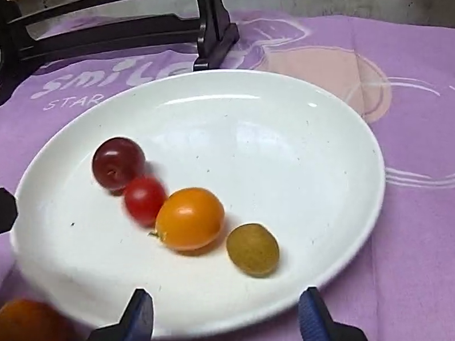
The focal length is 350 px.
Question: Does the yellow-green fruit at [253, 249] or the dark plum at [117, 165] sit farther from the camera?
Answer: The dark plum is more distant.

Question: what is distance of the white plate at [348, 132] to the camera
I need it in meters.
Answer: Looks like 0.240 m.

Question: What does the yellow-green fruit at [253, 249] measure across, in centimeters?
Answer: My estimate is 3.1 cm.

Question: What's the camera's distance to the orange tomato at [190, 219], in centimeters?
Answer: Roughly 18.6 cm.

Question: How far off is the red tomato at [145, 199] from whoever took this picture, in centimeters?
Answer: Roughly 21.0 cm from the viewpoint.

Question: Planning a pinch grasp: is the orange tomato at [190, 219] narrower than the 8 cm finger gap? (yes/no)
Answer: Yes.

